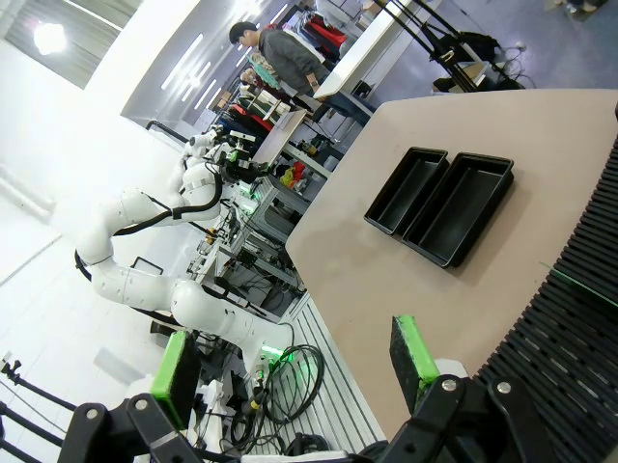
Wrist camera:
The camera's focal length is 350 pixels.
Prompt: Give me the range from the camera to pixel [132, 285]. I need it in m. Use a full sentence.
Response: The camera sees pixel [132, 285] at a depth of 0.903 m.

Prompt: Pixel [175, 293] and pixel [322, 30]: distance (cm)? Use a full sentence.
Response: Between pixel [175, 293] and pixel [322, 30], the distance is 541.3 cm.

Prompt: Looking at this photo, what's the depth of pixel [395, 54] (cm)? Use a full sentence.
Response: Pixel [395, 54] sits 407.8 cm from the camera.

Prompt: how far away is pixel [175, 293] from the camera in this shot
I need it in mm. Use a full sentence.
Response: From the viewpoint of this photo, pixel [175, 293] is 924 mm away.

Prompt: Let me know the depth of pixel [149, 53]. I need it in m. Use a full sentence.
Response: In this image, the depth of pixel [149, 53] is roughly 3.384 m.

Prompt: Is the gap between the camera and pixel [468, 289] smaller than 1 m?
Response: yes

